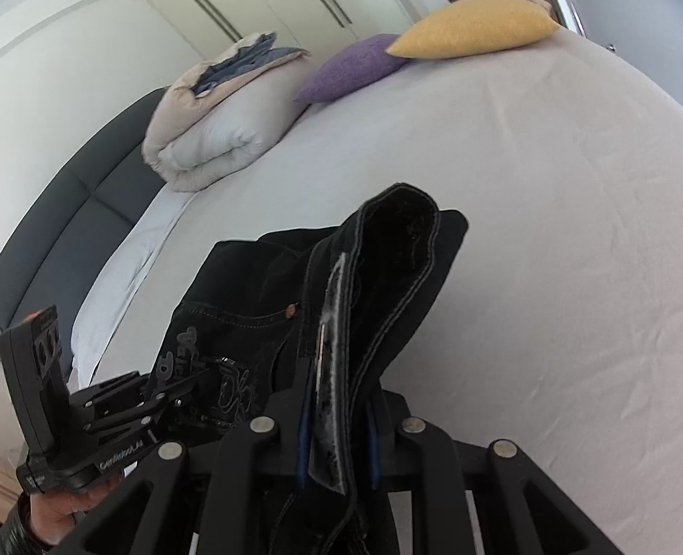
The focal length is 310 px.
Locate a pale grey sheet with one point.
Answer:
(558, 241)

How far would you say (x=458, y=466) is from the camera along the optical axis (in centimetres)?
6.2

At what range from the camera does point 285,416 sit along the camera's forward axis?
86 mm

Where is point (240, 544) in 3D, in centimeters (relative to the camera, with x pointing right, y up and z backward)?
(-1.8, -4.9, -3.9)

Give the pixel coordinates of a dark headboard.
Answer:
(59,231)

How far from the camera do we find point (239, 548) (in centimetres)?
3.8

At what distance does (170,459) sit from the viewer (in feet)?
0.200

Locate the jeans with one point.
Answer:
[384, 280]

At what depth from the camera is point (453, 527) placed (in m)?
0.043

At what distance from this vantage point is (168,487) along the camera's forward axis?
51 mm

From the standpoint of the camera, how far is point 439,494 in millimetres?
53

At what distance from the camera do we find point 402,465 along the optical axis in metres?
0.068
